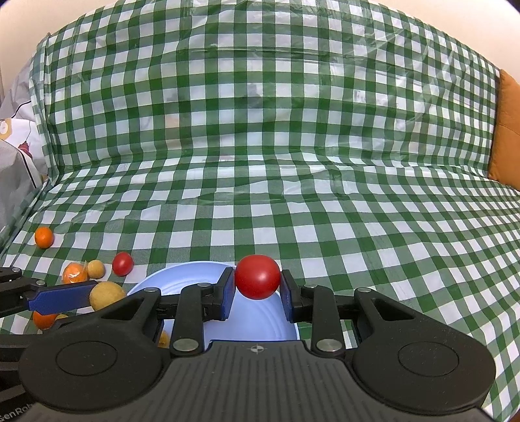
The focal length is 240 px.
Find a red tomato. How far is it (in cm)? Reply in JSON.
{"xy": [257, 276], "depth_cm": 12.5}
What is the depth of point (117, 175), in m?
0.477
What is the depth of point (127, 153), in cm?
50.5
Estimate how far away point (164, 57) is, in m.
0.409
